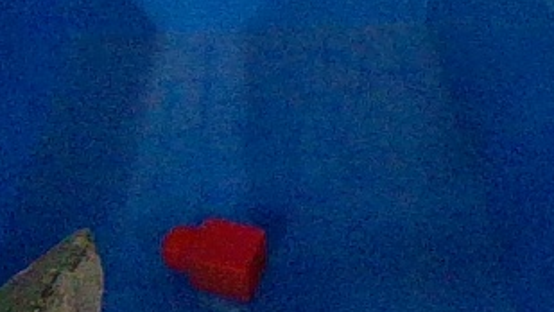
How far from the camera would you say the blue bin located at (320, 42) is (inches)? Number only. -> 24.6
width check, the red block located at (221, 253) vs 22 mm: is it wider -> yes
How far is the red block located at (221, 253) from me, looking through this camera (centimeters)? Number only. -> 41.1
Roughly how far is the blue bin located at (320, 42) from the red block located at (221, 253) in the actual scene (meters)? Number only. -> 0.260
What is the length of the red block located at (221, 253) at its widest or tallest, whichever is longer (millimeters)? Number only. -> 61
